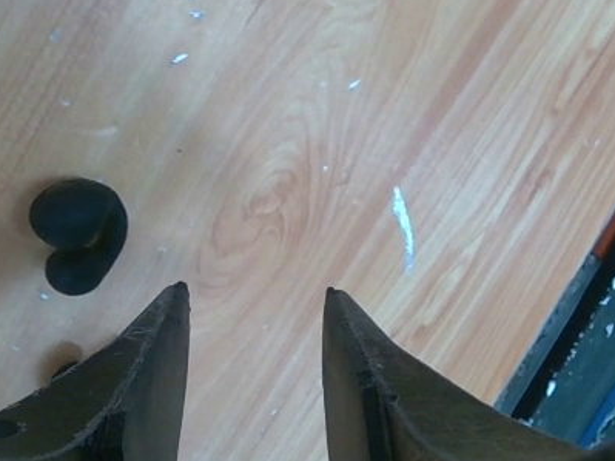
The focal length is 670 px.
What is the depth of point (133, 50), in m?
0.15
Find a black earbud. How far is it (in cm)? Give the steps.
Position in the image: (74, 215)
Opposite edges: (49, 244), (126, 221)
Size in pixels = sqrt((126 - 49)^2 + (244 - 221)^2) = 80 px
Real size: about 1.9 cm
Distance from the camera = focal length * real size / size in pixels = 670 * 1.9 / 80 = 15.9 cm
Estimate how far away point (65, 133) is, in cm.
14.9
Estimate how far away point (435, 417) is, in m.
0.08
